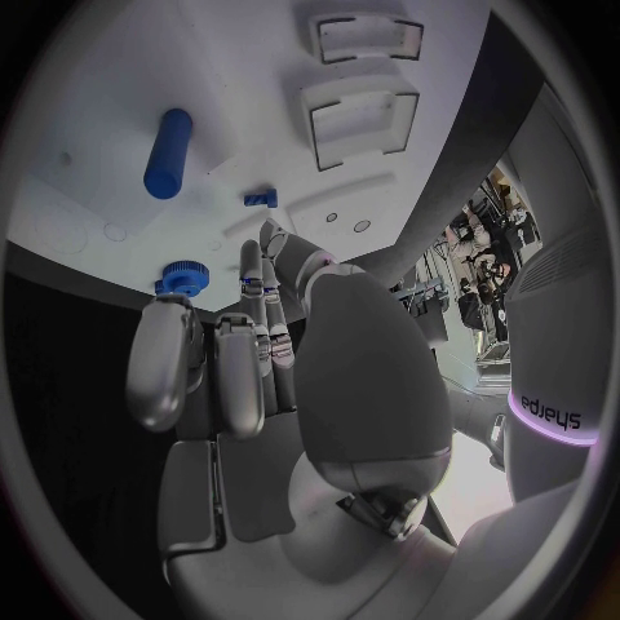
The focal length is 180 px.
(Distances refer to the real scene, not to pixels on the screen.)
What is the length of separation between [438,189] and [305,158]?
19.4 cm

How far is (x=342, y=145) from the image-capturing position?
0.10 meters

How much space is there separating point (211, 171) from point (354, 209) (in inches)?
5.64

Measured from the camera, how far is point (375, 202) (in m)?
0.17

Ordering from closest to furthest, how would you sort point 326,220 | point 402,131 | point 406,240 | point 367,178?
1. point 402,131
2. point 367,178
3. point 326,220
4. point 406,240

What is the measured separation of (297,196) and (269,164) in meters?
0.04

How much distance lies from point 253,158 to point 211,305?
278mm

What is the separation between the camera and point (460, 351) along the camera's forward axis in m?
2.14

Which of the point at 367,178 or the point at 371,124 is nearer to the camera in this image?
the point at 371,124

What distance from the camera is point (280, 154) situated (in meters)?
0.11

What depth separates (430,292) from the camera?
1366 mm

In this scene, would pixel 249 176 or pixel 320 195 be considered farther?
pixel 320 195

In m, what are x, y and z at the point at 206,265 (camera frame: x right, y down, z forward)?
(-0.128, -0.045, 0.199)

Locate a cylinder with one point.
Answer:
(168, 154)

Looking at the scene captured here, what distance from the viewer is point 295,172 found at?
124 millimetres

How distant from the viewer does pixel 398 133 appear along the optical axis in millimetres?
91

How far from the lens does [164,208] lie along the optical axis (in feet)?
0.35

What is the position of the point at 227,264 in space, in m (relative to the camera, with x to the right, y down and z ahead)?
(-0.103, -0.048, 0.214)

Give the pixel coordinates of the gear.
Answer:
[184,275]
